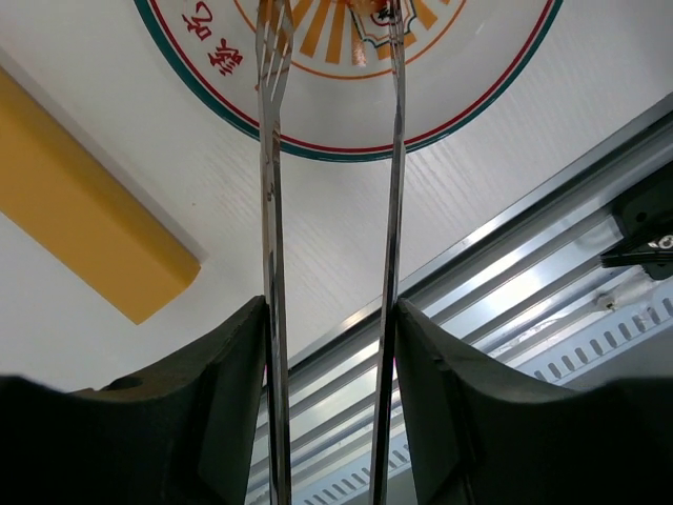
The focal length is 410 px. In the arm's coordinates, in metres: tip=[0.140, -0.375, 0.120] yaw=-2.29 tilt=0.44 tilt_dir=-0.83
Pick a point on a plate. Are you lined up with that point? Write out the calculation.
Plate: at (468, 47)
Going straight down, the gripper lands at: (325, 212)
Error right in the image ≈ 0.072 m
Error up in the image ≈ 0.091 m
Image right, in the arm's axes = (cos(yaw), sin(yaw)) = (cos(-2.29), sin(-2.29)) = (-0.659, -0.752)
Image up, in the arm's axes = (-sin(yaw), cos(yaw)) = (0.752, -0.659)
Move = error right * image right + error up * image up = 0.072 * (-0.659, -0.752) + 0.091 * (0.752, -0.659) = (0.021, -0.114) m
Target = tip + move = (0.140, -0.375) + (0.021, -0.114) = (0.161, -0.489) m
Length of the move = sqrt(0.021^2 + (-0.114)^2) = 0.116 m
Lined up (within 0.02 m)? 0.116 >= 0.02, so no
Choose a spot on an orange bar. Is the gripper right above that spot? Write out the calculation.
Orange bar: at (59, 195)
Going straight down, the gripper lands at: (325, 212)
Error right in the image ≈ -0.140 m
Error up in the image ≈ 0.018 m
Image right, in the arm's axes = (cos(yaw), sin(yaw)) = (cos(-2.29), sin(-2.29)) = (-0.659, -0.752)
Image up, in the arm's axes = (-sin(yaw), cos(yaw)) = (0.752, -0.659)
Move = error right * image right + error up * image up = -0.140 * (-0.659, -0.752) + 0.018 * (0.752, -0.659) = (0.106, 0.093) m
Target = tip + move = (0.140, -0.375) + (0.106, 0.093) = (0.246, -0.282) m
Length of the move = sqrt(0.106^2 + 0.093^2) = 0.141 m
Lined up (within 0.02 m)? 0.141 >= 0.02, so no
